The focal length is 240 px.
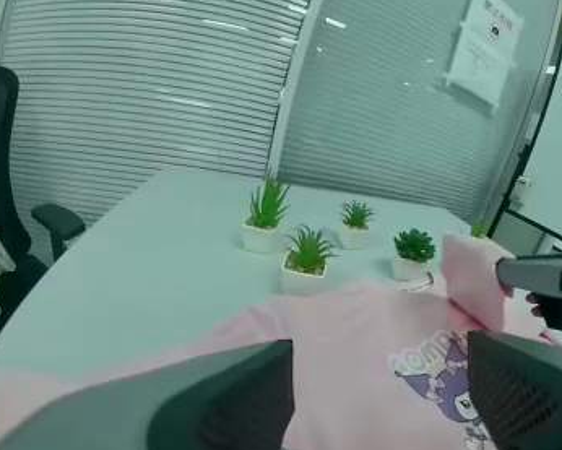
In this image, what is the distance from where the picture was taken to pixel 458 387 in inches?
7.18

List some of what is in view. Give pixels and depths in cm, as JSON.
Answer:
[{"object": "shirt", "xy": [385, 353], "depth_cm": 22.9}]

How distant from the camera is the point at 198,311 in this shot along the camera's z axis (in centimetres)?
28.0

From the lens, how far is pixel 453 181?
0.88 m

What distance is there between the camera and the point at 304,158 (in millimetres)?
810

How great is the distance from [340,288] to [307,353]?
0.12 metres

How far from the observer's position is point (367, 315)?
277 mm

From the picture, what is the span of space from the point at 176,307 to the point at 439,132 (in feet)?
3.24

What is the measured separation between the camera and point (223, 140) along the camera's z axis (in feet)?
2.52

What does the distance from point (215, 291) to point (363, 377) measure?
0.20 metres

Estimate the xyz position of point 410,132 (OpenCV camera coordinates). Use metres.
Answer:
(0.453, -0.352, 0.778)

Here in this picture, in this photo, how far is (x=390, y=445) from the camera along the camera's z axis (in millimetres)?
144

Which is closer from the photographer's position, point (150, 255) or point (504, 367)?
point (504, 367)

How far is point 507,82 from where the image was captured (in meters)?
0.66

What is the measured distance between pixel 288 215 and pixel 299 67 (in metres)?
0.46

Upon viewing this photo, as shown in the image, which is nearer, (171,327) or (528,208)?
(171,327)

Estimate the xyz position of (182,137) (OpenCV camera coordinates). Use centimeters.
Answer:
(-30.7, -25.7, 75.4)

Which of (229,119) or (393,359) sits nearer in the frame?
(393,359)
